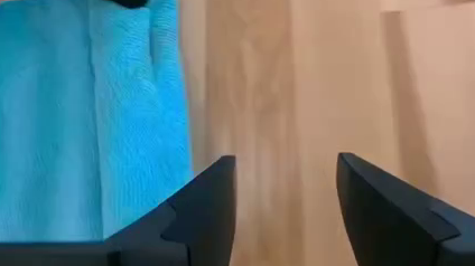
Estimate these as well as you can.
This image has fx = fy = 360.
**How far ahead, along the approach direction, is the blue towel at 75,114 from the gripper fingers? Use centimetres. Answer in JSON.**
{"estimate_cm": 7.9}

